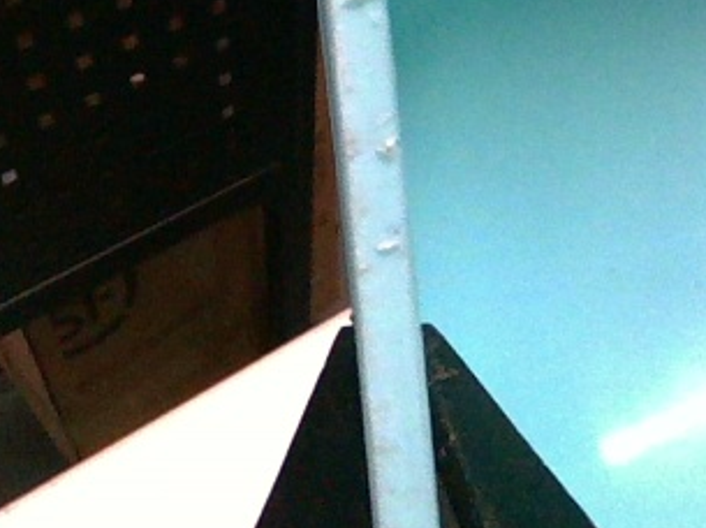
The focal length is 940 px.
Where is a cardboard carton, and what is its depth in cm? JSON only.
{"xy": [156, 327], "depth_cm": 99.9}
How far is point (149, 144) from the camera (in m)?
0.733
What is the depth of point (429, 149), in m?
0.159
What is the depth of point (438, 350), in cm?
9.1
